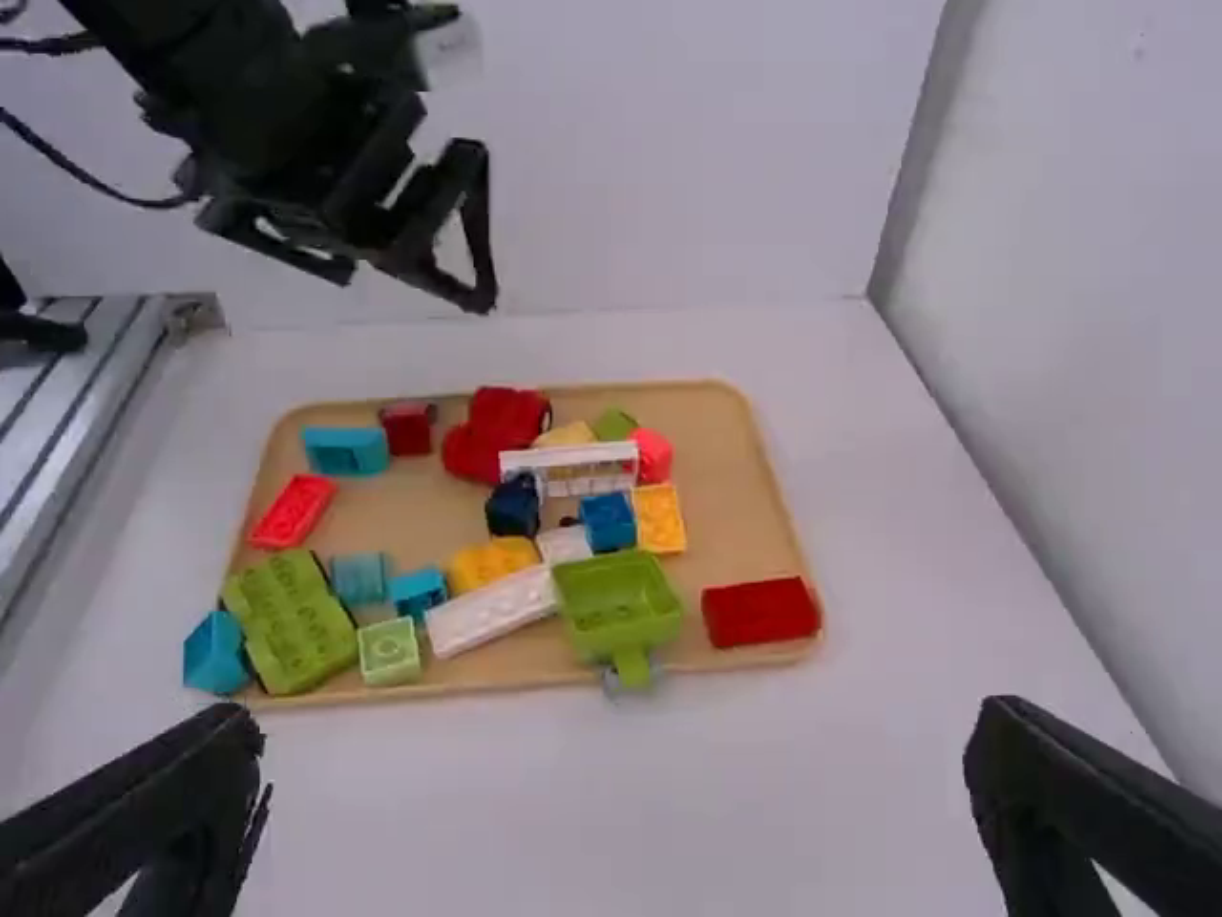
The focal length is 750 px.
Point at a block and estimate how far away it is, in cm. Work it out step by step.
Position in the image: (770, 610)
Opposite edges: (705, 619), (816, 604)
Apparent span = sqrt((816 - 705)**2 + (619 - 604)**2) = 112 px
Physical span ~ 7.0 cm
Depth = focal length * physical span / apparent span = 750 * 7.0 / 112 = 46.9 cm
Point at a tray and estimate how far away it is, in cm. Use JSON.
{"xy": [417, 514], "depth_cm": 53.5}
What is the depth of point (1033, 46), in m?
0.524
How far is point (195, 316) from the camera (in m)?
0.685
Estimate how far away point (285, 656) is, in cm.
42.7
